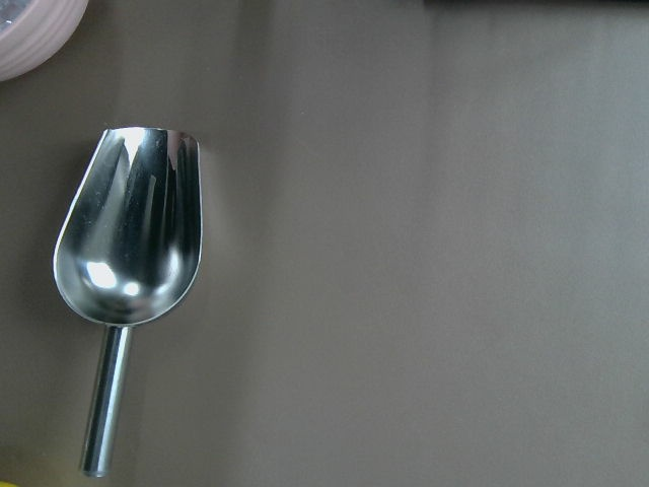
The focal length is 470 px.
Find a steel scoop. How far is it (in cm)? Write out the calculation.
Position in the image: (127, 253)
Opposite edges: (54, 271), (162, 314)
Span in the image = sqrt((162 - 54)^2 + (314 - 271)^2) = 116 px
Actual span: about 7.7 cm
Depth = focal length * actual span / span in the image = 470 * 7.7 / 116 = 31.2 cm
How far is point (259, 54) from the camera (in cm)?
36.2
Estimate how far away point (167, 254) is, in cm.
33.7
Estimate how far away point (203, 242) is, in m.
0.357
